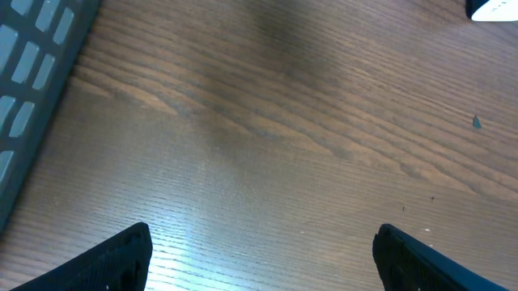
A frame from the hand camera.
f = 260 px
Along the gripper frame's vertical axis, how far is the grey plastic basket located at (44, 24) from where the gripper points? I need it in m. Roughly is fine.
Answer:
It's 0.07 meters up in the gripper's frame.
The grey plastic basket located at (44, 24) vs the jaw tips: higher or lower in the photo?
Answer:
In the photo, the grey plastic basket located at (44, 24) appears higher than the jaw tips.
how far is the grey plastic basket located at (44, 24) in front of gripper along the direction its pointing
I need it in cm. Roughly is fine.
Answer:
11 centimeters ahead.
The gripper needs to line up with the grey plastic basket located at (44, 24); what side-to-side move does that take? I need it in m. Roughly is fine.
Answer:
Probably 0.14 meters to the left.
